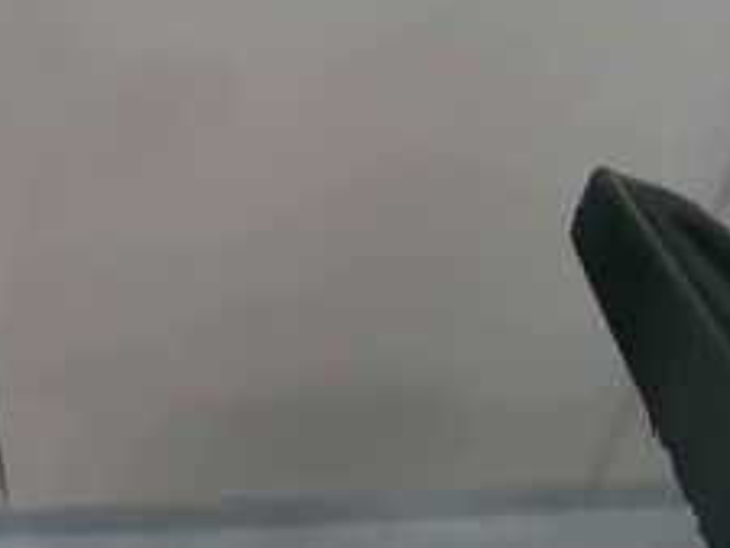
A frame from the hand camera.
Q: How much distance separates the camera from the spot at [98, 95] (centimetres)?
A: 48 centimetres
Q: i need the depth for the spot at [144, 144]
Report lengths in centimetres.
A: 51 centimetres
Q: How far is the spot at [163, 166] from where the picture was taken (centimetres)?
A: 52 centimetres
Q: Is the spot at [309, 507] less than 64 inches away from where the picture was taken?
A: yep
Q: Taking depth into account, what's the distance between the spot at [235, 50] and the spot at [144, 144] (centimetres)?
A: 7 centimetres
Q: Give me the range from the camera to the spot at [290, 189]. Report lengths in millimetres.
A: 554 millimetres
